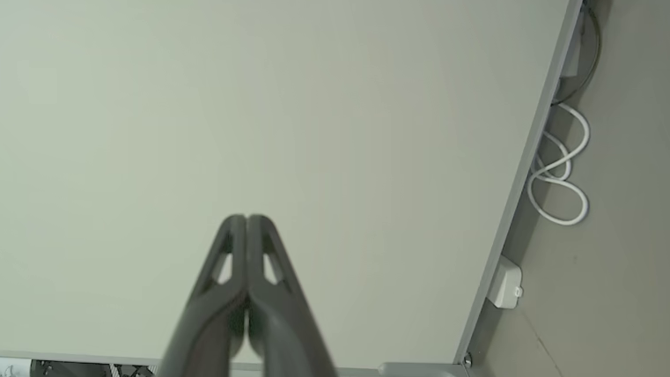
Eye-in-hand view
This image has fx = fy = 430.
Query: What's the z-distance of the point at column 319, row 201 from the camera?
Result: about 78.4 centimetres
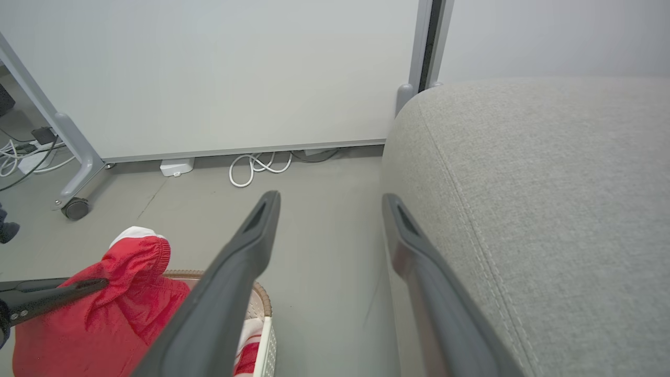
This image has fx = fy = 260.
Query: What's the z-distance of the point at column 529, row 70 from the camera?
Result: about 61.7 centimetres
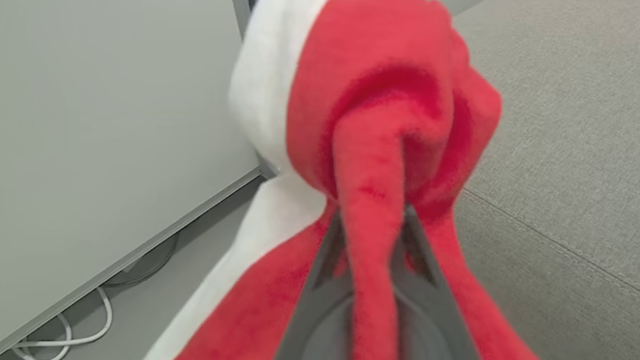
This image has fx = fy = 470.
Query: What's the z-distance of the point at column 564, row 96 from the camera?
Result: about 44.6 centimetres
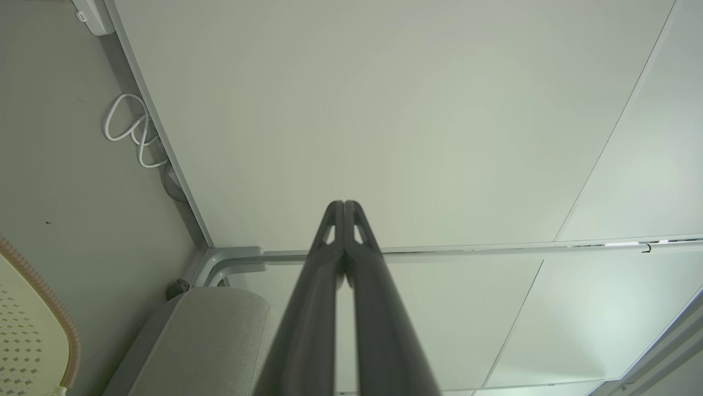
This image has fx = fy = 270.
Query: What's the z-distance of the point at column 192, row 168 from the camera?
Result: about 73.1 centimetres
